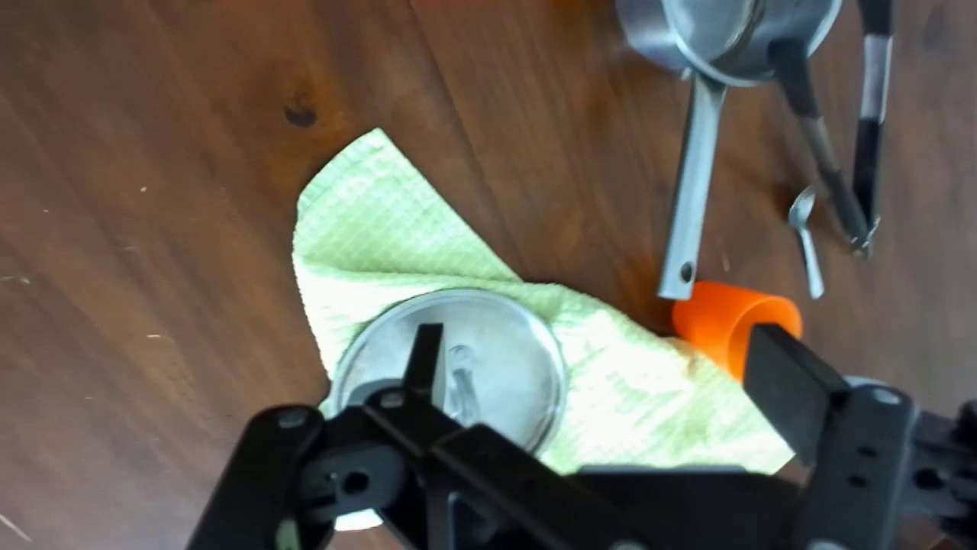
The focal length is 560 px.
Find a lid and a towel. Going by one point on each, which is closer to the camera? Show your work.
Lid: at (504, 351), depth ≈ 44.6 cm
Towel: at (382, 213), depth ≈ 40.1 cm
Compare the depths: 40.1 < 44.6
Closer to the camera: towel
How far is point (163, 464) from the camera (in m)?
0.404
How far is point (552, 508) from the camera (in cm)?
7.7
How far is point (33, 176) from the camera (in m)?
0.333
